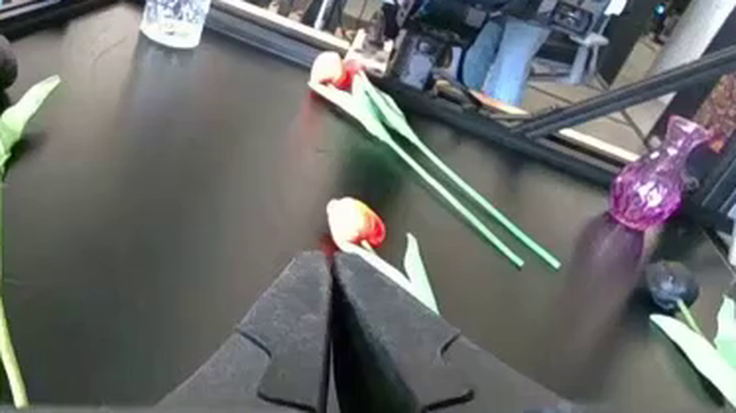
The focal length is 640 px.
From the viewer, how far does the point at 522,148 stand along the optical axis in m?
0.765

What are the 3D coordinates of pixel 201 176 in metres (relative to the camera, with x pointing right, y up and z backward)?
(-0.121, 0.022, -0.450)

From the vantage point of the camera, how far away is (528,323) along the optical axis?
0.453 meters

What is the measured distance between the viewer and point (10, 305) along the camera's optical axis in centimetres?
28.4

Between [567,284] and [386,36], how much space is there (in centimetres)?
46.9

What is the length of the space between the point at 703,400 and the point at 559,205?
244mm

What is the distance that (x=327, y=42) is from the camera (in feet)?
2.626

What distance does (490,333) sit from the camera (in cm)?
42.6

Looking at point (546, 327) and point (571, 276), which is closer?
point (546, 327)

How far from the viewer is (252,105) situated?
59.0cm

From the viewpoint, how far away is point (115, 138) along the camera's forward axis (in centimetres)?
44.6

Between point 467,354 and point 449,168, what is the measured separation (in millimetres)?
570

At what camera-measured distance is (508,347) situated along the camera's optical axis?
1.383 feet

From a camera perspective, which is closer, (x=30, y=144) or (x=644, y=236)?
(x=30, y=144)

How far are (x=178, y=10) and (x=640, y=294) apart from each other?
50.4cm

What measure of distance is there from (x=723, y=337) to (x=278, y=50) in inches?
20.34

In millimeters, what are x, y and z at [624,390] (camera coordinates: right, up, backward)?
(158, -114, -430)

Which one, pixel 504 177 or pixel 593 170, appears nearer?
pixel 504 177

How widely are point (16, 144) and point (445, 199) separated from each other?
1.147 feet

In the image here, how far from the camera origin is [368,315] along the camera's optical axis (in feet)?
0.268

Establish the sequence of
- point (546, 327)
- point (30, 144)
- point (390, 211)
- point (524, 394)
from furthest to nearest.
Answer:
point (390, 211)
point (546, 327)
point (30, 144)
point (524, 394)

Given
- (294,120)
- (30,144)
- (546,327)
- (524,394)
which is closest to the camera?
(524,394)

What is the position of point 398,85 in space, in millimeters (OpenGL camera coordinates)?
(33, 141, -749)
